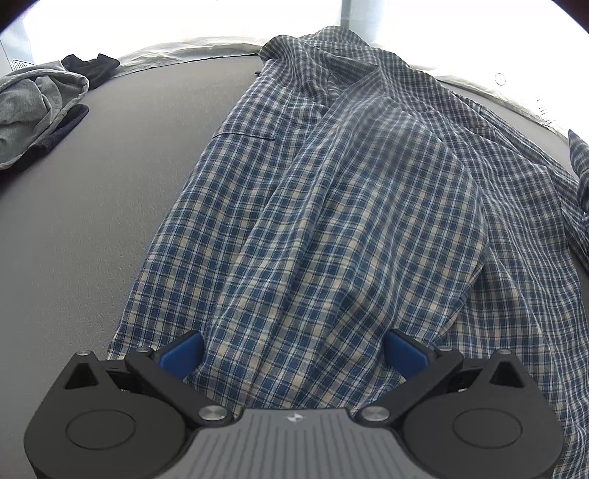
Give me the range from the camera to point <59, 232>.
Point <59, 232> appears at a camera distance of 8.0 inches.
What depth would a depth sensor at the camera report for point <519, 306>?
Relative to the camera, point <519, 306> sits at a depth of 5.6 inches.
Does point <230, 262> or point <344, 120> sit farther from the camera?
Comparing point <344, 120> and point <230, 262>, the more distant object is point <344, 120>.
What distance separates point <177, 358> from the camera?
Relative to the camera, point <177, 358> sits at a depth of 4.4 inches.
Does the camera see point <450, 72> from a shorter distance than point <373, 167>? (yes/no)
No.
